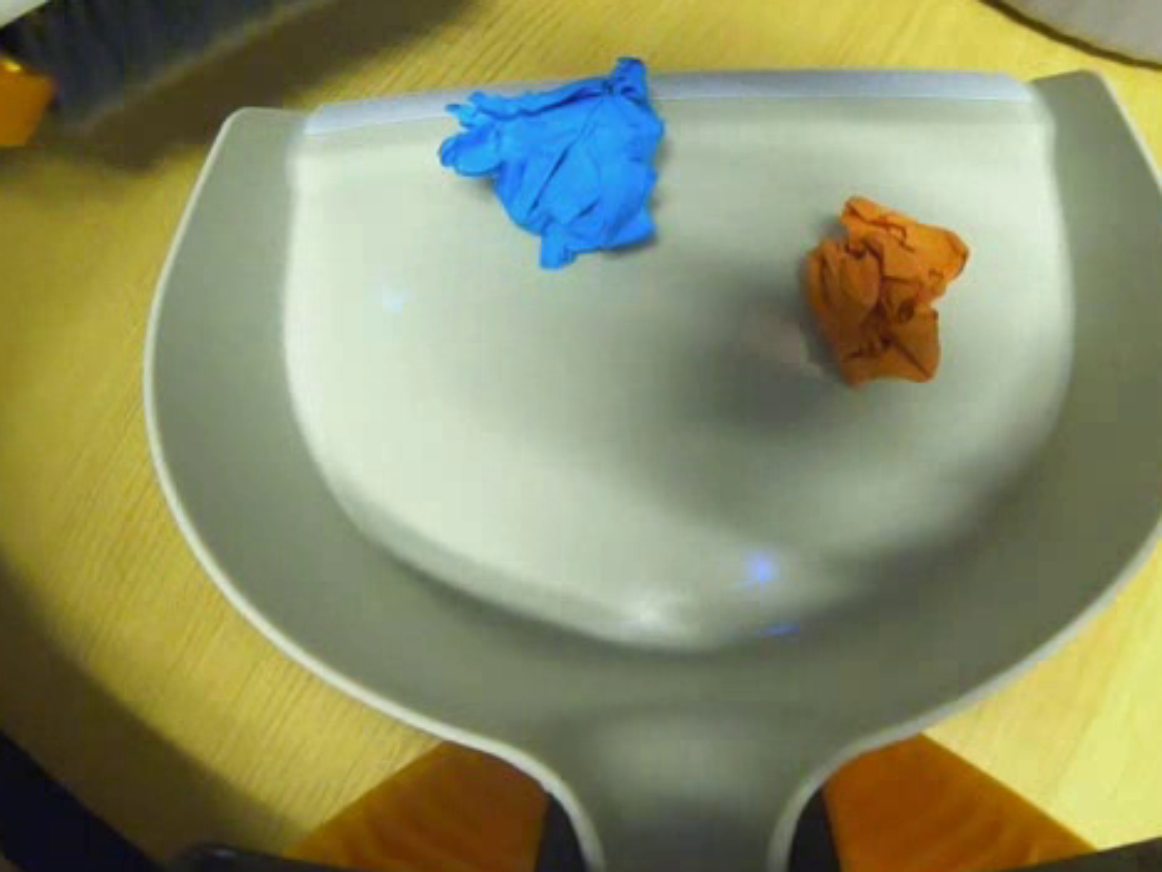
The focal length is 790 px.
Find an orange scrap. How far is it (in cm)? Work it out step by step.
Pixel: (872, 277)
Endpoints: (805, 275), (934, 312)
Apparent size = sqrt((934 - 805)^2 + (312 - 275)^2) = 134 px
True size ≈ 2.8 cm
Distance from the camera = focal length * true size / apparent size = 790 * 2.8 / 134 = 16.5 cm
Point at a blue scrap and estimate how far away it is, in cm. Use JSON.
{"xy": [564, 145], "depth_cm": 15.4}
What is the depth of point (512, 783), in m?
0.098
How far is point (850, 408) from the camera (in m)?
0.156
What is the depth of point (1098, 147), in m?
0.152
